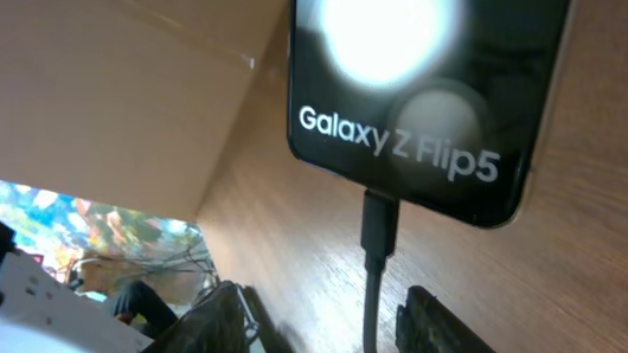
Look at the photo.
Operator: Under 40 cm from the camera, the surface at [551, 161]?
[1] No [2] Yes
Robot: [2]
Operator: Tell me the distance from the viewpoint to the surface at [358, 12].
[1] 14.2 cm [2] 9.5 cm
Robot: [2]
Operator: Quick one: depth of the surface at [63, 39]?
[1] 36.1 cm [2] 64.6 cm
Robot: [2]
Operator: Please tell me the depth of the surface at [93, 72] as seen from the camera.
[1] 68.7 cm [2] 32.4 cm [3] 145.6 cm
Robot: [1]
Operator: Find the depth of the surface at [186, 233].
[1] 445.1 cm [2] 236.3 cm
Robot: [2]
